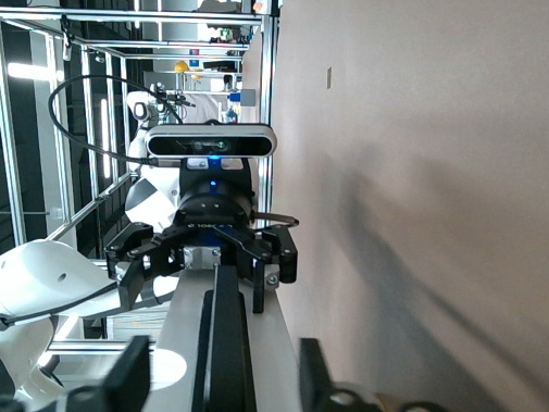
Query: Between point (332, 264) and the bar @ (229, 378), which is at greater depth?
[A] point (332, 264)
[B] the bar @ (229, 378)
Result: A
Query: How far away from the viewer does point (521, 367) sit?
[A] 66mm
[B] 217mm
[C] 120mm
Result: B
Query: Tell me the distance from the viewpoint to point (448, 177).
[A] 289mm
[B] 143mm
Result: A
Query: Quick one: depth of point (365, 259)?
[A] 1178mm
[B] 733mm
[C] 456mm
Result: C
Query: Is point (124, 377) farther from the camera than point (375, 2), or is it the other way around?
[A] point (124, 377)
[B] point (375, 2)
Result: B
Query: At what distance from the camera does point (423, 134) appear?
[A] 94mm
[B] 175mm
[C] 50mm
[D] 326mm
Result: D
